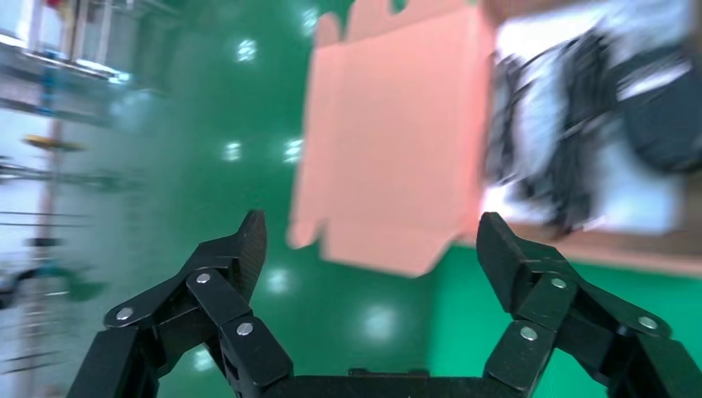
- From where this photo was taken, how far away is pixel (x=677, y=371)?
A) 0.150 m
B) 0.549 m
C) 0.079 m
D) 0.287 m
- C) 0.079 m
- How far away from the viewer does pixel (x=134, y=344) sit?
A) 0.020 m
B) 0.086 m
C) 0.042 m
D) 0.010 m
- B) 0.086 m
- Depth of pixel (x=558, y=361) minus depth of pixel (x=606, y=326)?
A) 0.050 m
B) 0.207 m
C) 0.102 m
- B) 0.207 m
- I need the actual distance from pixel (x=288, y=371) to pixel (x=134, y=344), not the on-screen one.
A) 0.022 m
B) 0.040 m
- B) 0.040 m
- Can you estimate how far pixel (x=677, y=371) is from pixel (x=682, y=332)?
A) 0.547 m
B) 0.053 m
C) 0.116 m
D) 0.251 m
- D) 0.251 m
